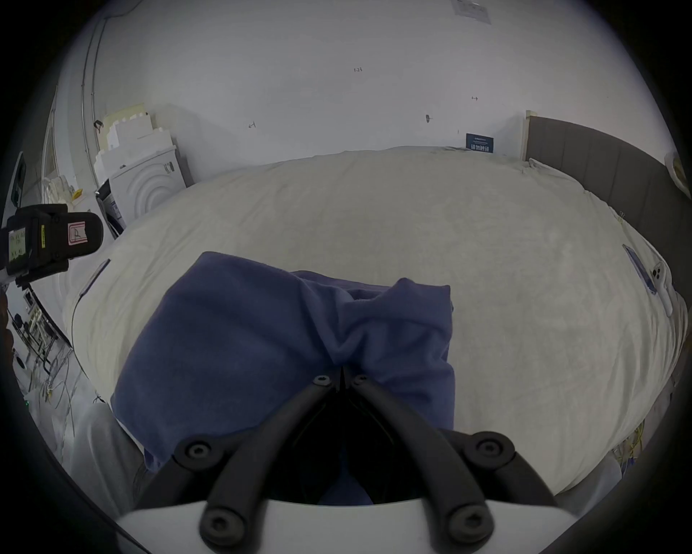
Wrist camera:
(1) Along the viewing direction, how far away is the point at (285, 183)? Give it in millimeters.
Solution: ~479 mm
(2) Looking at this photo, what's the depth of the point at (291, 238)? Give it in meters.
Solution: ~0.261 m
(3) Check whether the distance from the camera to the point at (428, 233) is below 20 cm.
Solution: no
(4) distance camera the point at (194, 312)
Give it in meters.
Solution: ~0.115 m
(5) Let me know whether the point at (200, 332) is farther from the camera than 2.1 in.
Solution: yes
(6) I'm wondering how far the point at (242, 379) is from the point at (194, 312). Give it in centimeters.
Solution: ~5.7 cm
